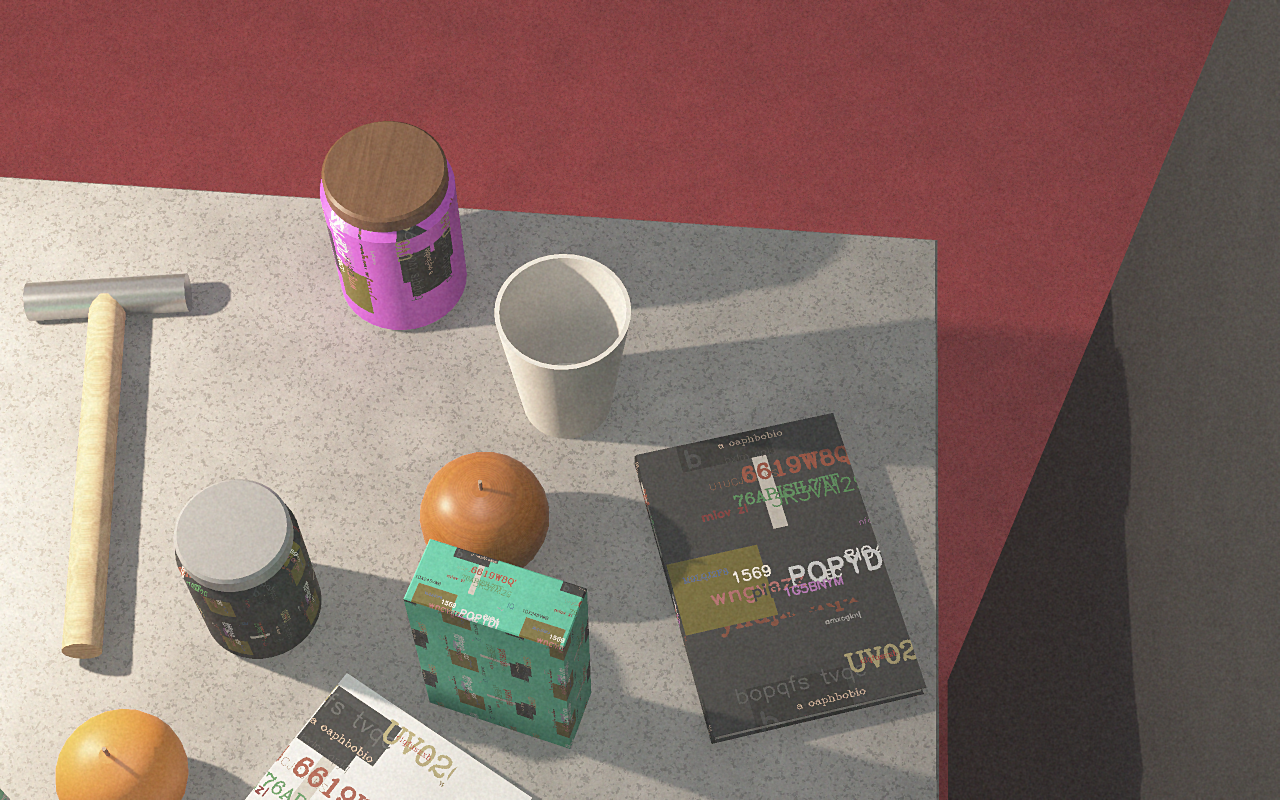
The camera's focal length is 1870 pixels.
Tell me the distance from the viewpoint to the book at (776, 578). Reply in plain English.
Roughly 47.2 inches from the viewpoint.
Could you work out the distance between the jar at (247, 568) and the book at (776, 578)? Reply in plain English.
13.2 inches
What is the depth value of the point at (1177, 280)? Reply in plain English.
Looks like 47.5 inches.
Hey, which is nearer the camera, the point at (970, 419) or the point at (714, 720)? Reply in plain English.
The point at (714, 720) is nearer.
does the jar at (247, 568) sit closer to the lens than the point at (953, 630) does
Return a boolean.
true
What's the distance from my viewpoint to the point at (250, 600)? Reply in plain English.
It's about 43.3 inches away.
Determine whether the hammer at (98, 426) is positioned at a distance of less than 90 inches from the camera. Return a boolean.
true
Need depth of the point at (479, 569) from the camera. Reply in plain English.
40.8 inches, roughly.
